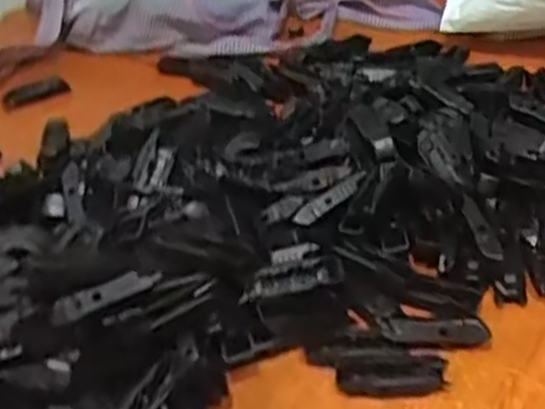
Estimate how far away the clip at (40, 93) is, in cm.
79.3
